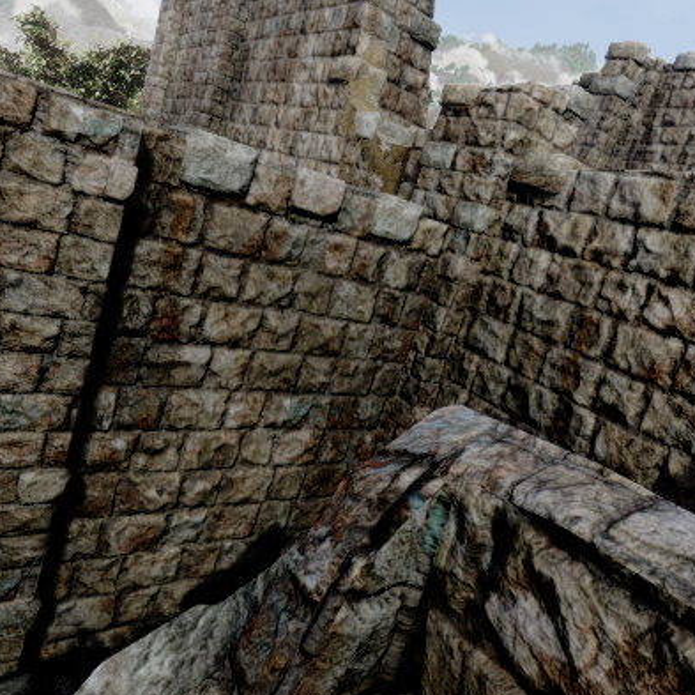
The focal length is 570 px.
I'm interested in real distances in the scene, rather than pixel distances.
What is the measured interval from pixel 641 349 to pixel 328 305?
320 cm

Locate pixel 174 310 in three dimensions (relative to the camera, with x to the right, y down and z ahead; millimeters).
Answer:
(-1649, -369, 5333)

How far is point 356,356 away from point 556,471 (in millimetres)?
5682

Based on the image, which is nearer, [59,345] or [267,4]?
[59,345]

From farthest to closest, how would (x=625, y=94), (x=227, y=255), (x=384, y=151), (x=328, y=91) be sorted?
(x=625, y=94), (x=328, y=91), (x=384, y=151), (x=227, y=255)

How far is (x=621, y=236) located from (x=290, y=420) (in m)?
4.08

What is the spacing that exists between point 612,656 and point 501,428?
1.83ft

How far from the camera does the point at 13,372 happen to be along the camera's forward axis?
4.40 metres

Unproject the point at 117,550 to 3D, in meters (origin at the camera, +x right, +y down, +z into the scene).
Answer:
(-2.39, 2.09, 5.99)

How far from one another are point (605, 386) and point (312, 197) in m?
3.51

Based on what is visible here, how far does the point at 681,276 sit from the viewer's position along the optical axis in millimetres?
5268

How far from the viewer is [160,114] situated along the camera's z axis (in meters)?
17.4

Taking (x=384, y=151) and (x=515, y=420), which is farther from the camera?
(x=384, y=151)

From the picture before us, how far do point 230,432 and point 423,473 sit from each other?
5208 millimetres

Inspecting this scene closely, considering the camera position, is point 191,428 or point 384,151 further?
point 384,151

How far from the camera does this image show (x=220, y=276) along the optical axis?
548 centimetres

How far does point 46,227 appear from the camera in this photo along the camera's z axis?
13.6 ft

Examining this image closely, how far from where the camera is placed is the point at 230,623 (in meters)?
1.61

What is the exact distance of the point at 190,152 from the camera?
4828 millimetres

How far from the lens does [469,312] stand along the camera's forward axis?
7186mm

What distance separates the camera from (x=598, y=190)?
234 inches

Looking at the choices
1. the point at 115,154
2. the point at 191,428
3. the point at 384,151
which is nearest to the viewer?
the point at 115,154

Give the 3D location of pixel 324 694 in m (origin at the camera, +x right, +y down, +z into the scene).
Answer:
(-0.05, 0.75, 1.29)
